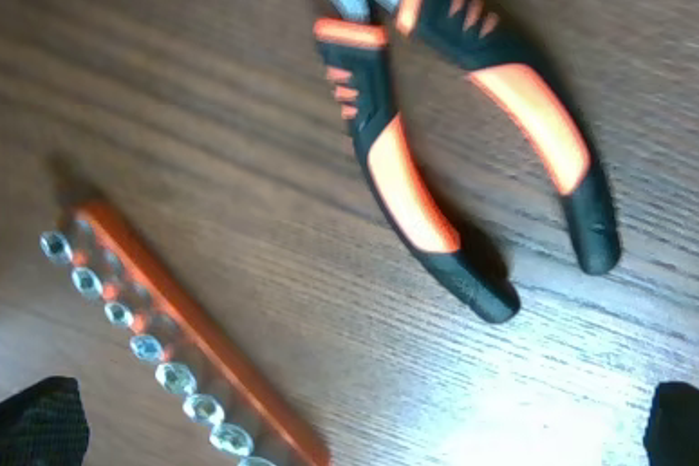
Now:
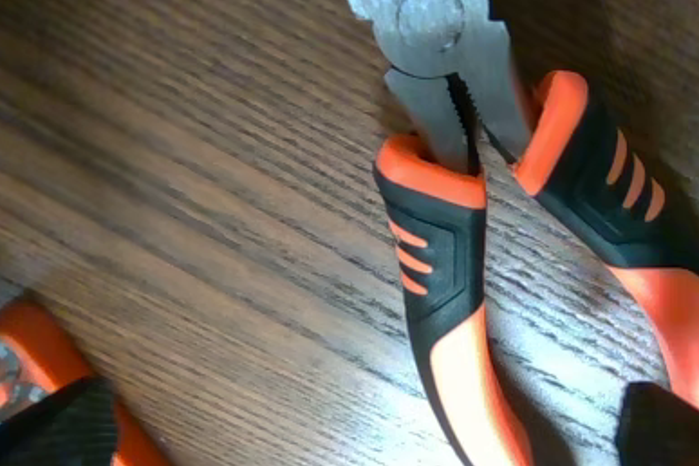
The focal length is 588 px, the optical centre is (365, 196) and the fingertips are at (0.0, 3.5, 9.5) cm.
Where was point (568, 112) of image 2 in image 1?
out of view
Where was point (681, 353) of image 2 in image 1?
[534, 130]
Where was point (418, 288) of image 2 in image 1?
[351, 109]
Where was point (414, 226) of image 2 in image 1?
[341, 64]
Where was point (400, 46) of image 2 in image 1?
out of view
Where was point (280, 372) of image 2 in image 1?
[279, 220]
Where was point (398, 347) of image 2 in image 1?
[358, 184]
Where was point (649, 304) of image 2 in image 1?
[503, 96]
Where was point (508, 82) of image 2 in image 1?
out of view
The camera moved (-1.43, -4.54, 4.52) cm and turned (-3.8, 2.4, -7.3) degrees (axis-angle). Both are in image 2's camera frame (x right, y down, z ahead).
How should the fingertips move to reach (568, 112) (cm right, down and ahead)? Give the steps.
In image 1: out of view, so can't triangulate
Depth by eye: about 8.2 cm
Right of the camera = (x - centre x) * depth / focal length = (568 - 365) * 8.2 / 588 = 2.8 cm
Down from the camera = (y - centre y) * depth / focal length = (112 - 196) * 8.2 / 588 = -1.2 cm
Offset = (right, down, depth) - fingertips = (2.8, -1.2, 8.2) - (0.0, 3.5, 9.5) = (2.8, -4.7, -1.3) cm
Between the fingers? no
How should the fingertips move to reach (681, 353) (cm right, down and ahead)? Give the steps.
In image 1: (534, 130)
Lens distortion: small
Without the rotation = (534, 130) rotated by (3.8, -2.4, 7.3) degrees = (518, 112)
Parallax in y = 112 - 353 = -241 px
Pixels from centre = 112 - 196 = -84 px
Depth = (focal length * move down - pixels from centre * move ahead) / parallax = (588 * (-4.54) - (-84) * 4.52) / (-241) = (-2669.52 - (-379.68)) / (-241) = -2289.84 / (-241) = 9.5 cm
Right of the camera = (x - centre x) * depth / focal length = (681 - 365) * 9.5 / 588 = 5.1 cm
Down from the camera = (y - centre y) * depth / focal length = (353 - 196) * 9.5 / 588 = 2.5 cm
Offset = (right, down, depth) - fingertips = (5.1, 2.5, 9.5) - (0.0, 3.5, 9.5) = (5.1, -1.0, 0.0) cm
Between the fingers? no
